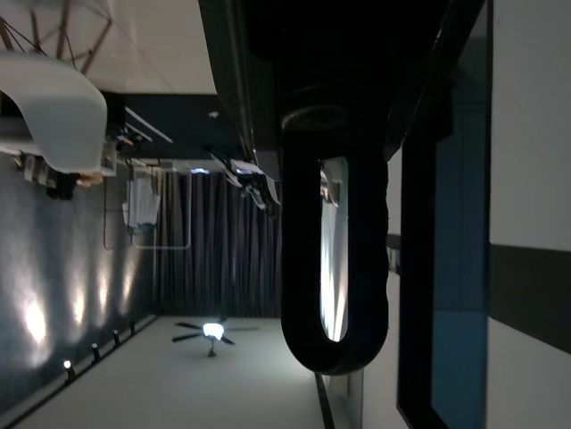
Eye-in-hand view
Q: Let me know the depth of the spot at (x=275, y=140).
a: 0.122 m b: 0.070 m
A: b
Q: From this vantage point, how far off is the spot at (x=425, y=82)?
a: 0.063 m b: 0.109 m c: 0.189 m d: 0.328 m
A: a
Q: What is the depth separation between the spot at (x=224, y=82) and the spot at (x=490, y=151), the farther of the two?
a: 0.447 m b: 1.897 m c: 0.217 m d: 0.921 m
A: d
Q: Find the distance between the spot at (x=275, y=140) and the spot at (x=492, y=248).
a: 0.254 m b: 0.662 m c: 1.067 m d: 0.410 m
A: c
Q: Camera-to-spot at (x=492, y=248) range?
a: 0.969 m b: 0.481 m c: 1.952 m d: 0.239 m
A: a
